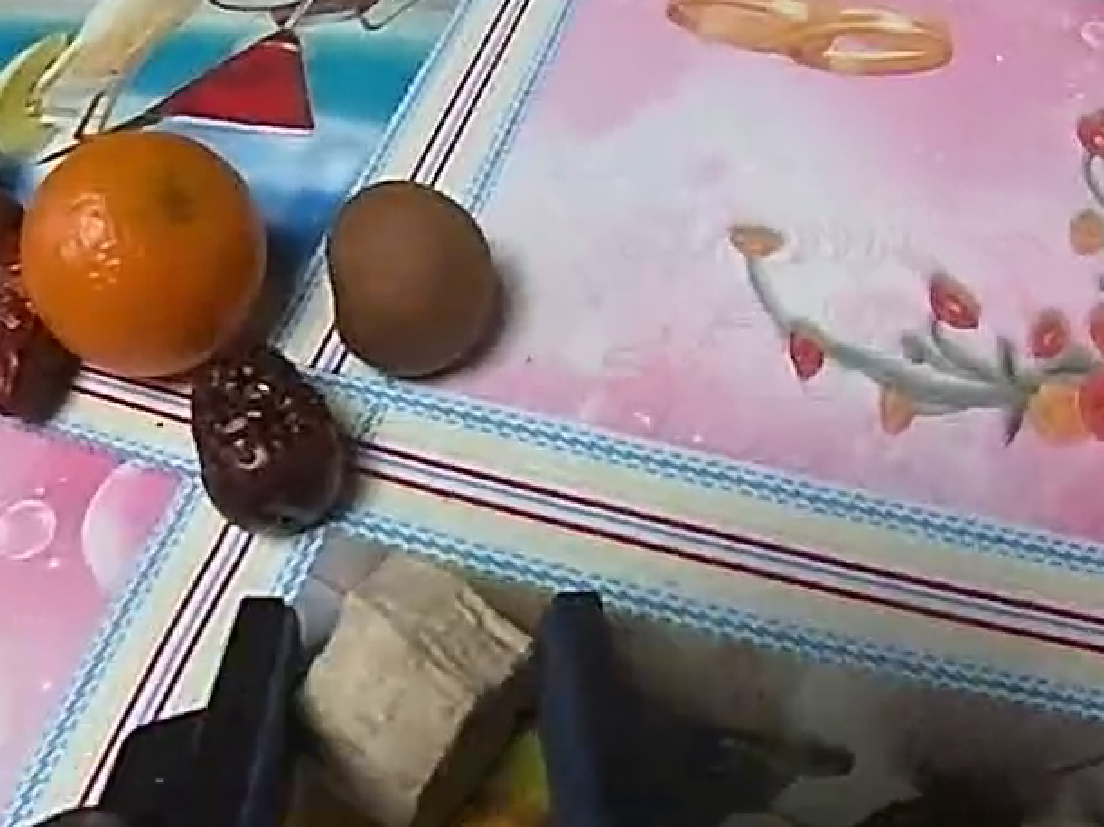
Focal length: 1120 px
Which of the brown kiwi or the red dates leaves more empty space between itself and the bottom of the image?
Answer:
The brown kiwi.
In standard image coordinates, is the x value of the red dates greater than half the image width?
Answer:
No.
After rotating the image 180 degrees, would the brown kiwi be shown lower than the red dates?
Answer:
Yes.
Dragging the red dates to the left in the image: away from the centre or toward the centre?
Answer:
Away from the centre.
